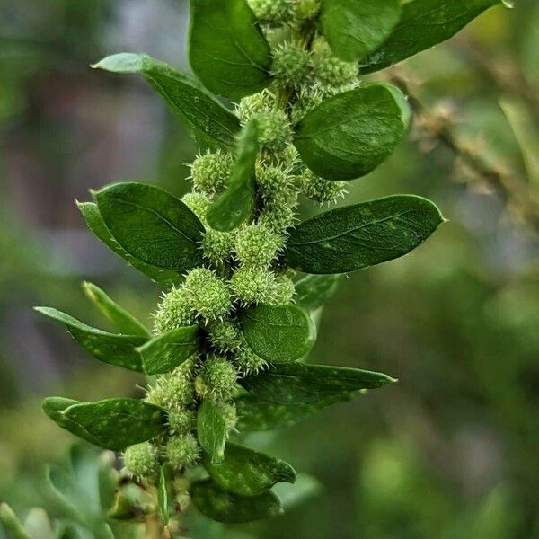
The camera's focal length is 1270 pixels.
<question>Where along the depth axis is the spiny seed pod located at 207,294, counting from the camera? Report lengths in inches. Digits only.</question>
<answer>5.5</answer>
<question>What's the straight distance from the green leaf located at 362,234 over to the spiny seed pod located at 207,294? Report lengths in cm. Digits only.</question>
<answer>1.8</answer>
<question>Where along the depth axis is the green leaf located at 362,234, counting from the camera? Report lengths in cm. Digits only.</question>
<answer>13.9</answer>
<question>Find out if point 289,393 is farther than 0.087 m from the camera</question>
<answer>Yes.</answer>
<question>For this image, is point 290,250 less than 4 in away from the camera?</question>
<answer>No.</answer>
